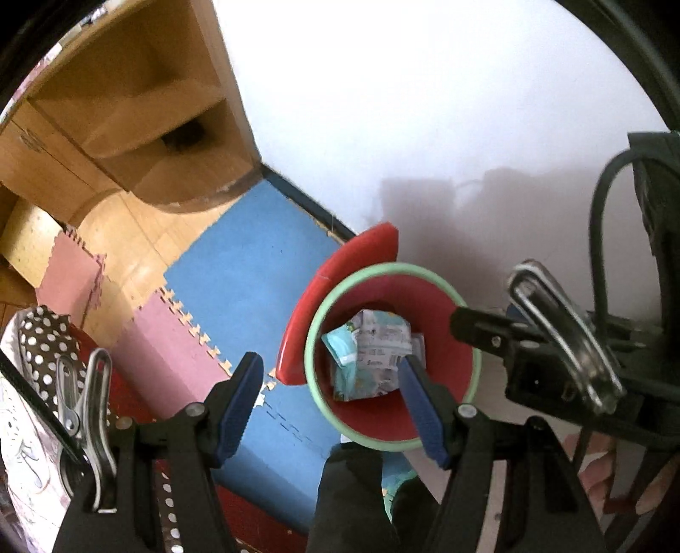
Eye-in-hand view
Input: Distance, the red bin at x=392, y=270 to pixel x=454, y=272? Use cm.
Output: 24.2
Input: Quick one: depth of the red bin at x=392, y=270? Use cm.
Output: 33.6
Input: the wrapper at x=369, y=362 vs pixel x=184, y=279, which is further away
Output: pixel x=184, y=279
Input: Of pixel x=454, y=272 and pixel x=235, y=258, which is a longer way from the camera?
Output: pixel x=235, y=258
